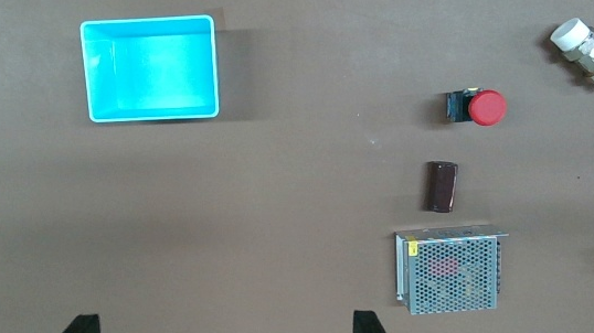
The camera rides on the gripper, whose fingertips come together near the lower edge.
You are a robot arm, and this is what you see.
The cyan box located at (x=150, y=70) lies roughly 0.426 m from the fingertips.
